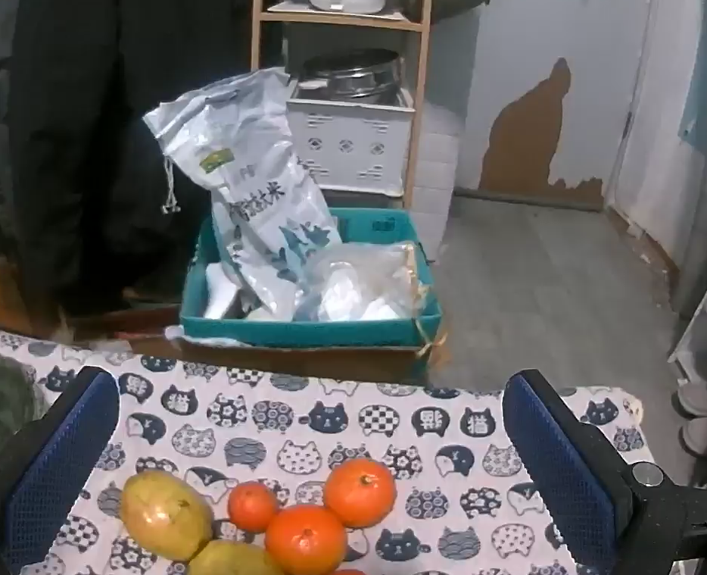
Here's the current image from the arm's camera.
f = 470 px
The range from the camera to the surface at [603, 194] is 68in.
The estimated distance from the surface at [172, 404] to the surface at [141, 254] is 15in.
Comparing the surface at [497, 260] and the surface at [380, 504], the smaller distance from the camera belongs to the surface at [380, 504].
The depth of the surface at [141, 254] is 29in.
The estimated distance from the surface at [570, 238] to the surface at [497, 260] is 15in.
Checking the surface at [172, 404] against the surface at [0, 157], the farther from the camera turns out to be the surface at [0, 157].
